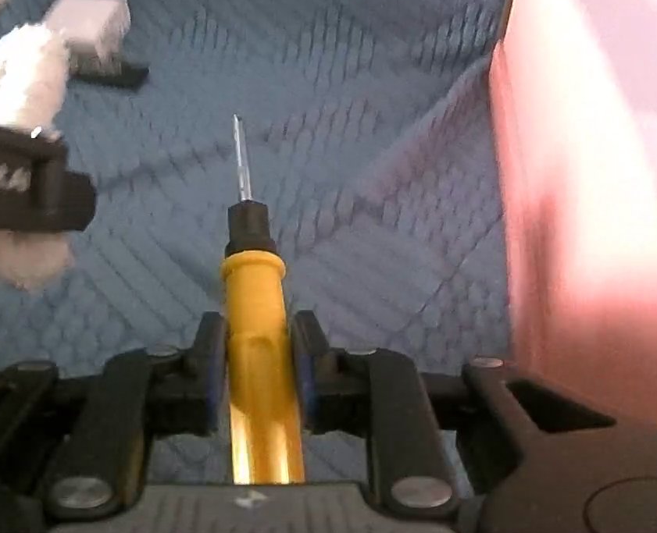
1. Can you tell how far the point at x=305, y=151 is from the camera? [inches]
Approximately 11.9 inches.
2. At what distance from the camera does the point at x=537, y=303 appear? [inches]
9.4 inches, roughly.
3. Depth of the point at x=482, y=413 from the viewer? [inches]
I'd estimate 3.3 inches.
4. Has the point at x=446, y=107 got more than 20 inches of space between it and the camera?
no
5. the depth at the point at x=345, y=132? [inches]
That's 12.4 inches.
